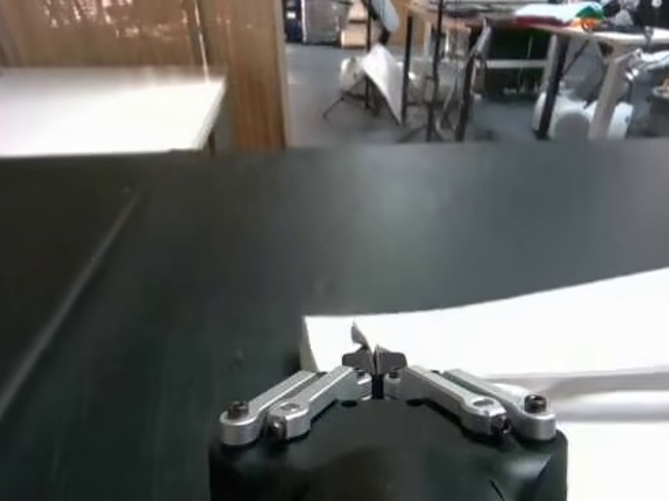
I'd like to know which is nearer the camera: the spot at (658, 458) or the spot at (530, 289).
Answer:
the spot at (658, 458)
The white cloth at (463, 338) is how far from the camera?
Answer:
approximately 289 mm
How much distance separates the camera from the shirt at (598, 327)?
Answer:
approximately 296 mm
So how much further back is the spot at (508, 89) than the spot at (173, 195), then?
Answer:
approximately 3289 mm
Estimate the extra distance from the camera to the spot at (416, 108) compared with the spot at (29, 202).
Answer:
approximately 2986 mm
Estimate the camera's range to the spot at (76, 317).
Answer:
approximately 337 mm
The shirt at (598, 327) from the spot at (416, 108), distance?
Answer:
approximately 3418 mm
